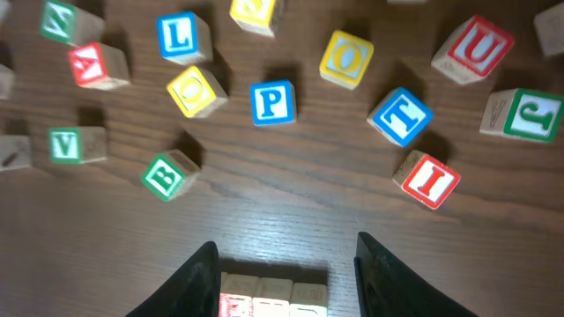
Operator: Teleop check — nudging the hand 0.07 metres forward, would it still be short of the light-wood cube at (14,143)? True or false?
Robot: true
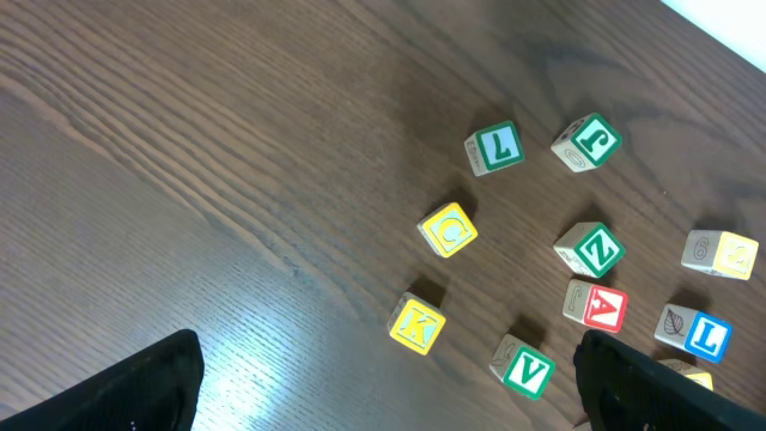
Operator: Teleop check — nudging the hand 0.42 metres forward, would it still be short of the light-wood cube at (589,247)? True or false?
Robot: false
